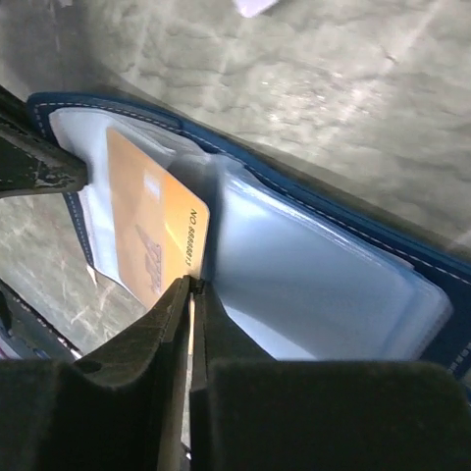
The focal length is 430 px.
Which side of the orange-gold credit card @ 159,211 would you tap to send it toward the middle of the picture, left or right?
Answer: Left
If the picture were flipped upside down, would the orange-gold credit card @ 159,211 be below the wallet @ 338,289?
Answer: Yes
Which side edge of the image is the orange-gold credit card @ 159,211 not nearer to than the wallet @ 338,289, left or right?
Answer: Right
